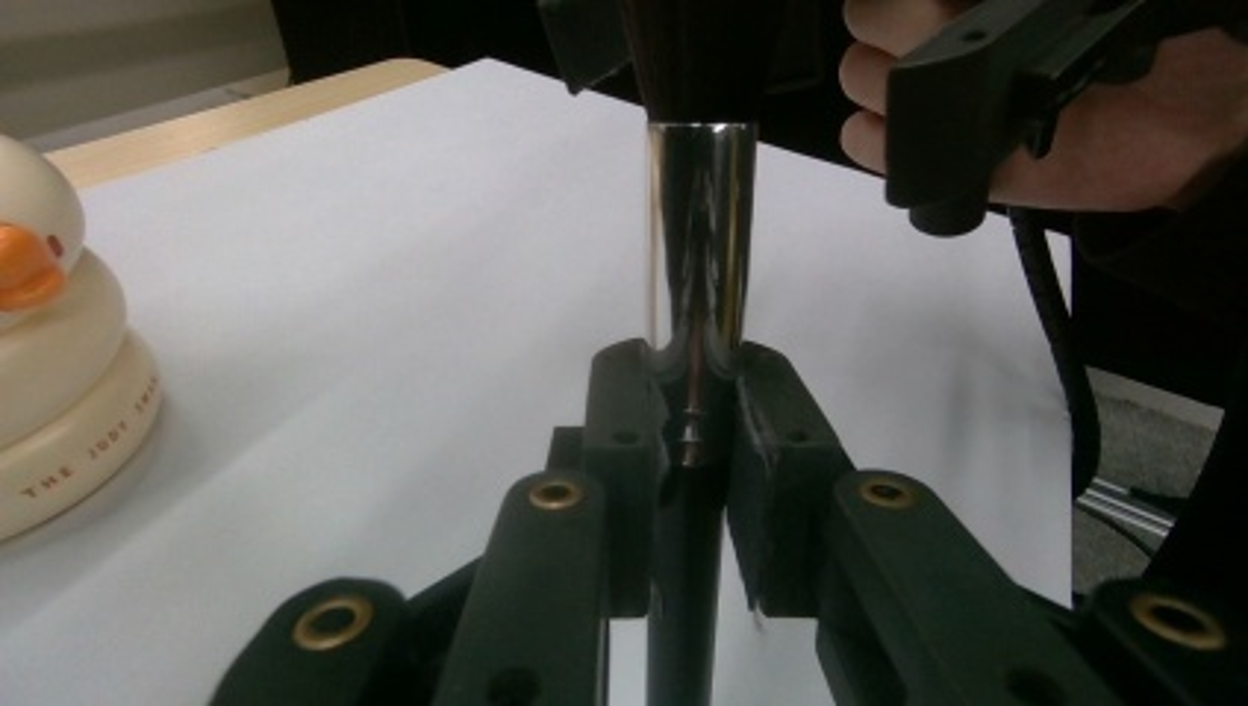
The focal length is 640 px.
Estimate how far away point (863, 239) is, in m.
0.402
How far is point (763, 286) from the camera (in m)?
0.349
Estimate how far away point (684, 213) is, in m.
0.072
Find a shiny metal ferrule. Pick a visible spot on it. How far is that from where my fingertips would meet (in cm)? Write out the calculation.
Where the fingertips would meet: pixel (678, 394), depth ≈ 11.4 cm
Shiny metal ferrule: pixel (699, 151), depth ≈ 7.1 cm
Ahead = object depth − fingertip depth = 7.1 − 11.4 = -4.3 cm
Right of the fingertips ≈ -0.1 cm
Down from the fingertips ≈ -3.0 cm
Distance = √(ahead² + right² + down²) = √((-4.3)² + (-0.1)² + (-3.0)²) = 5.2 cm
